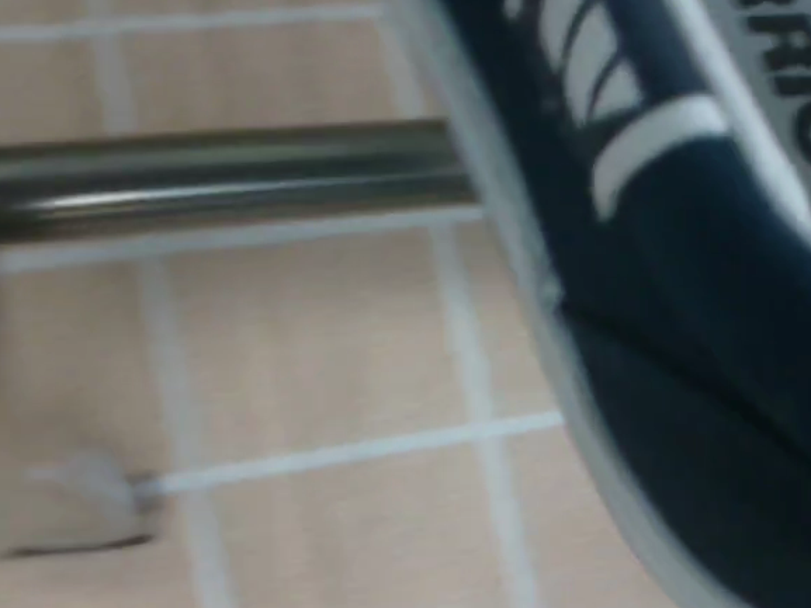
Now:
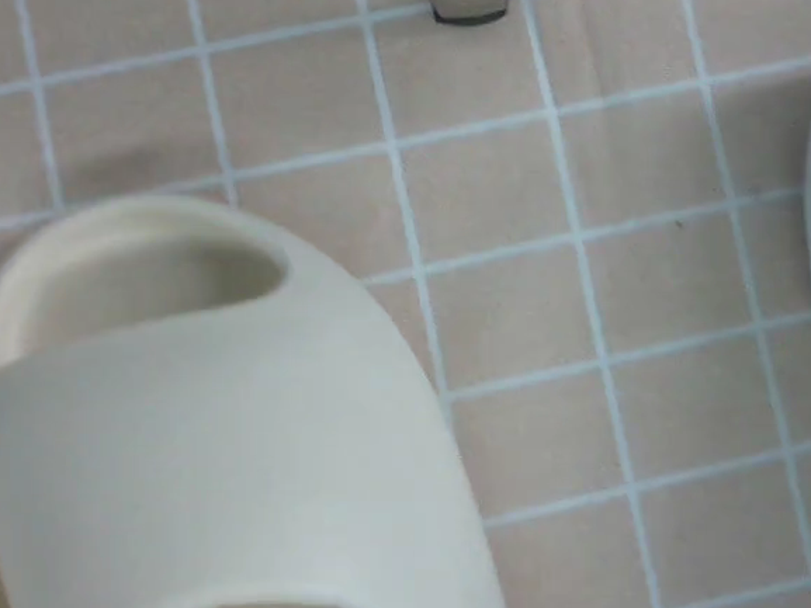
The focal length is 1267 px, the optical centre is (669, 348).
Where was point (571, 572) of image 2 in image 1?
out of view
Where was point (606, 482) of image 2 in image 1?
out of view
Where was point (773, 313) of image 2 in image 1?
out of view
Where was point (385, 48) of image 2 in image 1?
out of view
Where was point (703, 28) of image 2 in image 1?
[544, 554]
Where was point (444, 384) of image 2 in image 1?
out of view
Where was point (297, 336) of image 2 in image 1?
out of view
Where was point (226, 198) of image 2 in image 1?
out of view
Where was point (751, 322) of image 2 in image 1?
out of view
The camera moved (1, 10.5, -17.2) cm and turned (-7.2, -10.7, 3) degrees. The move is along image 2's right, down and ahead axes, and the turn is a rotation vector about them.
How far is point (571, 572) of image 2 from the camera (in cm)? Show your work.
In image 1: out of view, so can't triangulate
Depth ~ 37.0 cm
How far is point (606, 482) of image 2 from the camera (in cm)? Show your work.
In image 1: out of view, so can't triangulate
Depth ~ 37.4 cm
